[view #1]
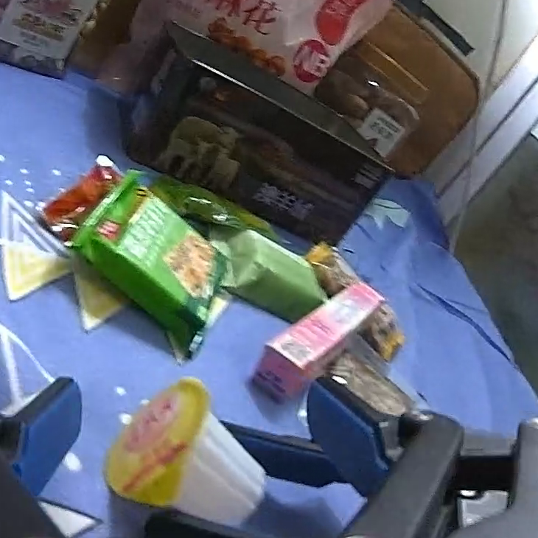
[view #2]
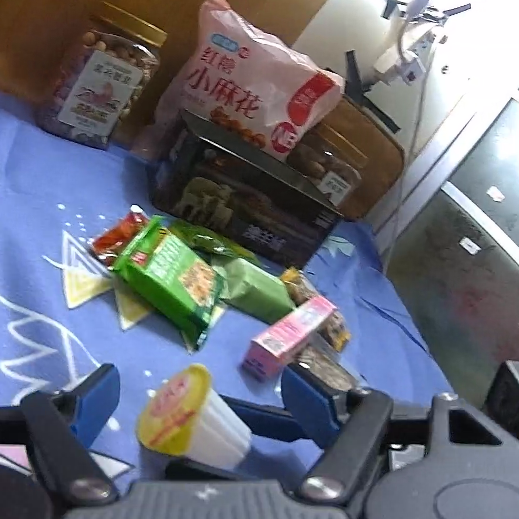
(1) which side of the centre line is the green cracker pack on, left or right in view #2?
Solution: left
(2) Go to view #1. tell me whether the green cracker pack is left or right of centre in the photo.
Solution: left
